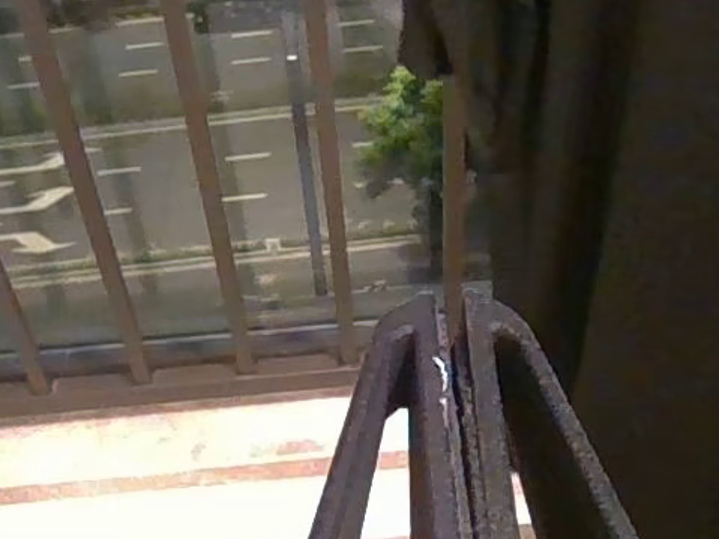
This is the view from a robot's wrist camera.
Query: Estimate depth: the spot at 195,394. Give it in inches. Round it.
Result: 46 inches
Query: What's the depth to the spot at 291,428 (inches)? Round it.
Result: 45 inches
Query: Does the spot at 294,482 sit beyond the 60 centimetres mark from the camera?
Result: yes
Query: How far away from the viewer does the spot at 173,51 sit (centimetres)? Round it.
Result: 93 centimetres
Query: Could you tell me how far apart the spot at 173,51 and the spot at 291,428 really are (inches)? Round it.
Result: 18 inches
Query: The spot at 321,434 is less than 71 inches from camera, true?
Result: yes
